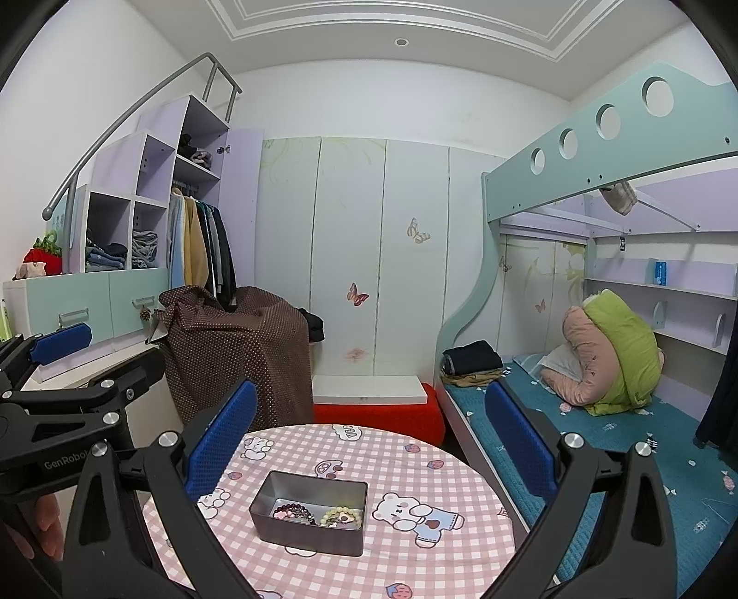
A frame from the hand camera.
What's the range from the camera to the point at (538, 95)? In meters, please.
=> 1.51 m
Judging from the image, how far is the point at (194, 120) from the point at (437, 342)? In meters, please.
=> 1.98 m
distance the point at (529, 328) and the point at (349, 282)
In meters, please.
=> 1.21 m
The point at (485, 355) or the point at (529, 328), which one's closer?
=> The point at (485, 355)
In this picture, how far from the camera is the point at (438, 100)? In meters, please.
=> 1.53 m
